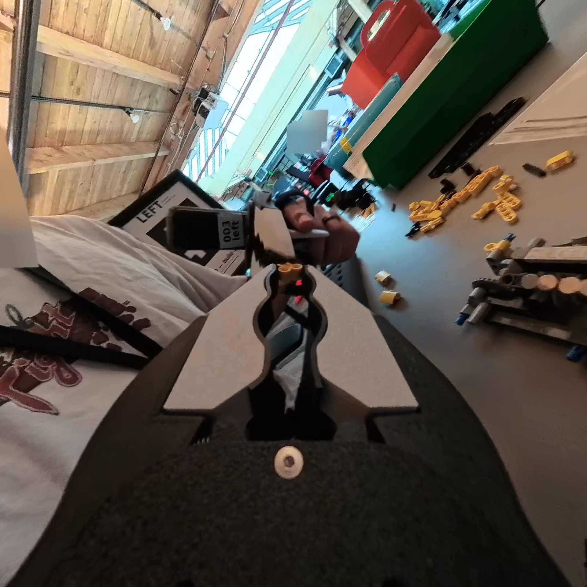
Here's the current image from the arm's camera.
Question: Find the distance between the point at (x=44, y=433) and the camera.
Answer: 160 millimeters.

Question: Camera distance of the point at (x=369, y=250)?
Answer: 412 millimeters.

Question: Which is the more distant of the point at (x=460, y=175) and the point at (x=397, y=504)?
Answer: The point at (x=460, y=175).

Question: In terms of distance from the camera, does the point at (x=479, y=288) exceed the point at (x=283, y=186)? Write 1 for yes and 0 for no.
Answer: 0

Question: How long would a straight line from the point at (x=44, y=433) to the point at (x=460, y=175) be?
Answer: 482 millimeters.

Question: Need depth of the point at (x=121, y=36) from the camera.
Answer: 2945 millimeters.

Question: how far apart the point at (x=479, y=288) and the point at (x=397, y=504)
Answer: 170 millimeters.

